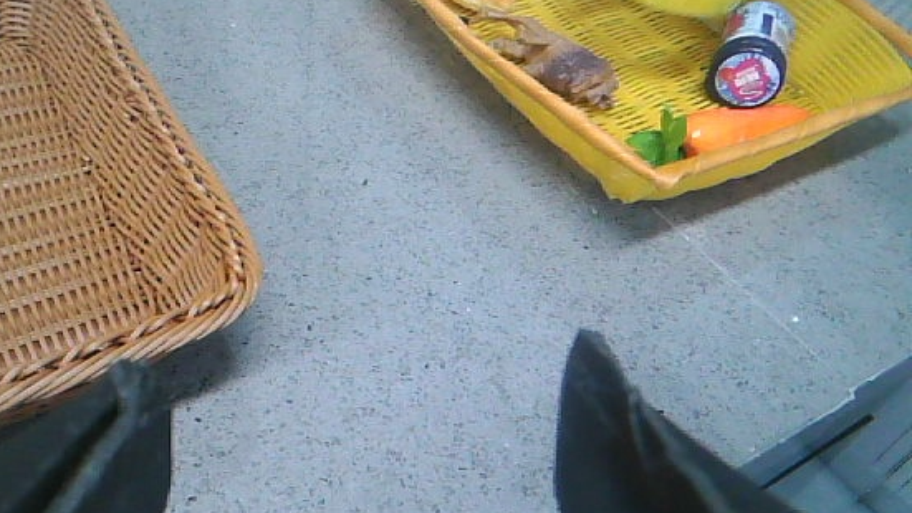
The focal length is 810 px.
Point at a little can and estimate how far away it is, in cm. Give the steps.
Location: (748, 68)
Endpoints: (723, 46), (786, 64)
Apparent span = √((786 - 723)² + (64 - 46)²) = 66 px
Real span ≈ 4.2 cm
Depth = focal length × real span / apparent span = 810 × 4.2 / 66 = 51.5 cm
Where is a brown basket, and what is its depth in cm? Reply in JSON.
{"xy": [48, 234], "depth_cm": 41.2}
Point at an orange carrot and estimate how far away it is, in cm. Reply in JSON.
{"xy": [715, 129], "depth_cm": 48.6}
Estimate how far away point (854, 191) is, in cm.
53.4
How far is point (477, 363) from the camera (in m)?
0.404
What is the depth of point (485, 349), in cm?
41.0
